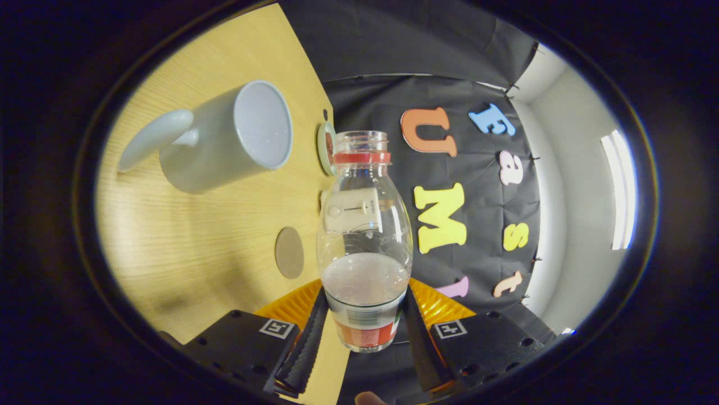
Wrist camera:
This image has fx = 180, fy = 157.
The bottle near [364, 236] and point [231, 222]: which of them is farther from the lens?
point [231, 222]
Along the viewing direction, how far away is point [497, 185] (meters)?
0.861
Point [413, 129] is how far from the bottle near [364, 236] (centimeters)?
92.4
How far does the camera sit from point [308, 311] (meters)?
0.087
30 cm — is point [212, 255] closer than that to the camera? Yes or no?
yes
